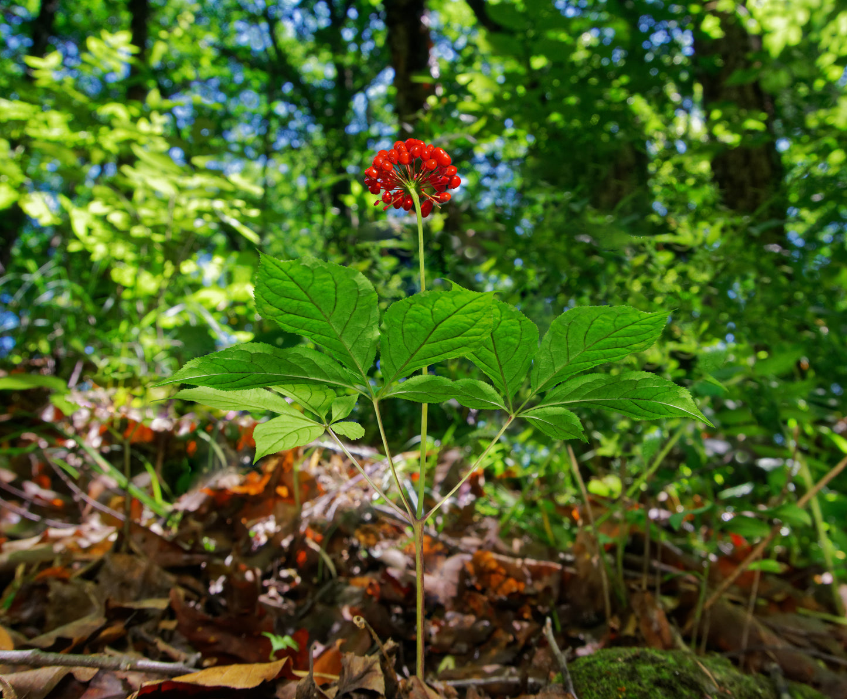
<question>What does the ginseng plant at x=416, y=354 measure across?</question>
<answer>Around 9.5 in</answer>
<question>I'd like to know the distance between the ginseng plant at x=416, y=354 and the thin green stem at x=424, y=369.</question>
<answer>Around 0.6 in</answer>
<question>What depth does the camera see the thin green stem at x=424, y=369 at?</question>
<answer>Around 10.8 in</answer>
